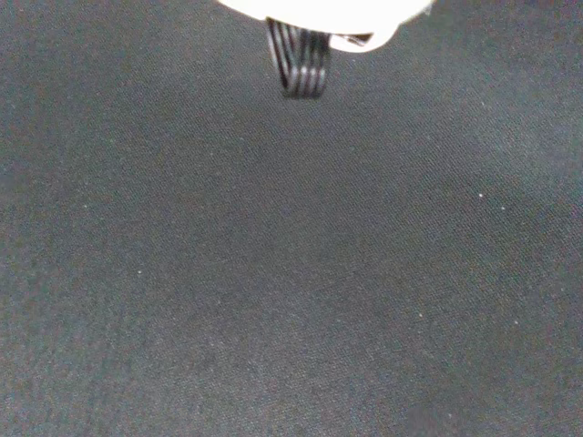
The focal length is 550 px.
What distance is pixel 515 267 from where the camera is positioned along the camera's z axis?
0.17 meters

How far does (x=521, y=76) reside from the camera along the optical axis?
0.17 metres

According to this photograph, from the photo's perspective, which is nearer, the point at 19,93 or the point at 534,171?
the point at 534,171

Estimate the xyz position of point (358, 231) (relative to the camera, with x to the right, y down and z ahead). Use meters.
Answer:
(0.020, 0.004, 0.173)

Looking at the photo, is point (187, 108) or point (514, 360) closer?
point (514, 360)

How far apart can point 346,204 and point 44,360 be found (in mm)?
108

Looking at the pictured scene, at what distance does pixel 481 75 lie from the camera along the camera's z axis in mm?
177

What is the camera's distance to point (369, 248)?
0.565ft

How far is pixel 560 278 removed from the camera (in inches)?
6.46

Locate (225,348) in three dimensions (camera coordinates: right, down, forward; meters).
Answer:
(-0.021, 0.040, 0.172)

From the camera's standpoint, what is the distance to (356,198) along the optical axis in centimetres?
17.5

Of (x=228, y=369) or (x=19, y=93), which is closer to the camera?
(x=228, y=369)

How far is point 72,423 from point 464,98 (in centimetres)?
15.9

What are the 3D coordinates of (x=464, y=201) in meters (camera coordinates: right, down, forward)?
(0.052, -0.005, 0.171)

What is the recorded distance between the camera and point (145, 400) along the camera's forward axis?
17.3 centimetres

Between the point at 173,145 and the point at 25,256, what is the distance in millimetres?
61

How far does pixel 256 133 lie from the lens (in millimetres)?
182

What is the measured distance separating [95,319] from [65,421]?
3.2 centimetres

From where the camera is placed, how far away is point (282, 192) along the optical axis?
0.585 ft

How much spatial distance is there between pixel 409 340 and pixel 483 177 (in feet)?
0.18

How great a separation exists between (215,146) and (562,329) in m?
0.12
